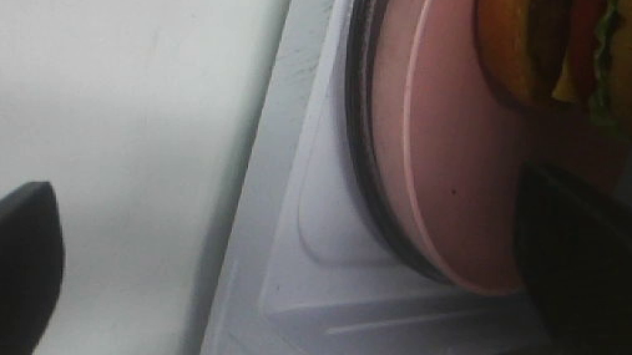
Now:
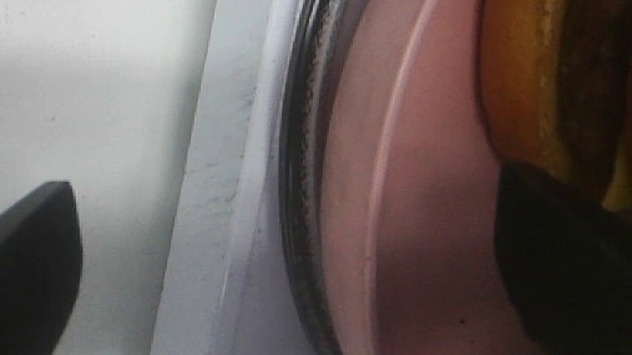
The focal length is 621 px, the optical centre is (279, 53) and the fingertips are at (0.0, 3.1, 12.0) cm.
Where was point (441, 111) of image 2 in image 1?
[449, 34]
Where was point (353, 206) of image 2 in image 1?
[398, 60]
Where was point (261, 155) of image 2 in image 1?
[335, 42]
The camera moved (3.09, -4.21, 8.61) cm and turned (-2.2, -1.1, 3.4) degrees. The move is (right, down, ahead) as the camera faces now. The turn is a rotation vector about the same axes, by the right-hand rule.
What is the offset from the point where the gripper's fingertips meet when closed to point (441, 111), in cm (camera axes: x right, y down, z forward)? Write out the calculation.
In image 1: (449, 34)
Lens distortion: small
Corrected for the turn = (449, 34) rotated by (2.2, 1.1, -3.4) degrees = (460, -1)
Shift in y = -1 - 111 = -112 px
Pixels from centre = -1 - 53 = -54 px
Depth = (focal length * move down - pixels from centre * move ahead) / shift = (621 * (-4.21) - (-54) * 8.61) / (-112) = (-2614.41 - (-464.94)) / (-112) = -2149.47 / (-112) = 19.2 cm
Right of the camera = (x - centre x) * depth / focal length = (441 - 279) * 19.2 / 621 = 5.0 cm
Down from the camera = (y - centre y) * depth / focal length = (111 - 53) * 19.2 / 621 = 1.8 cm
From the fingertips = (right, down, depth) - fingertips = (5.0, 1.8, 19.2) - (0.0, 3.1, 12.0) = (5.0, -1.3, 7.2) cm
Is that point where the fingertips would close? no
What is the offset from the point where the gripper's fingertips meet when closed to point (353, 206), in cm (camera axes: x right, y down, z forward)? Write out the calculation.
In image 1: (398, 60)
Lens distortion: small
Corrected for the turn = (398, 60) rotated by (2.2, 1.1, -3.4) degrees = (410, 29)
Shift in y = 29 - 206 = -177 px
Pixels from centre = 29 - 53 = -24 px
Depth = (focal length * move down - pixels from centre * move ahead) / shift = (621 * (-4.21) - (-24) * 8.61) / (-177) = (-2614.41 - (-206.64)) / (-177) = -2407.77 / (-177) = 13.6 cm
Right of the camera = (x - centre x) * depth / focal length = (353 - 279) * 13.6 / 621 = 1.6 cm
Down from the camera = (y - centre y) * depth / focal length = (206 - 53) * 13.6 / 621 = 3.4 cm
From the fingertips = (right, down, depth) - fingertips = (1.6, 3.4, 13.6) - (0.0, 3.1, 12.0) = (1.6, 0.3, 1.6) cm
Is that point where the fingertips would close? maybe
